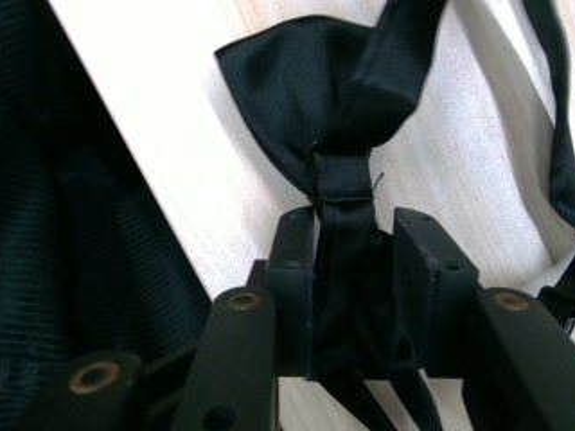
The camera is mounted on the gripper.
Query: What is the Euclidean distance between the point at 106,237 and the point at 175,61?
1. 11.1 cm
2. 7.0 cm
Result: 1.
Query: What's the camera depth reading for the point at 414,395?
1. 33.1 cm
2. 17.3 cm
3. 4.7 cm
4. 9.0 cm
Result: 4.
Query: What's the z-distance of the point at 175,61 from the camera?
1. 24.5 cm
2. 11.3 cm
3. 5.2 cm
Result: 2.
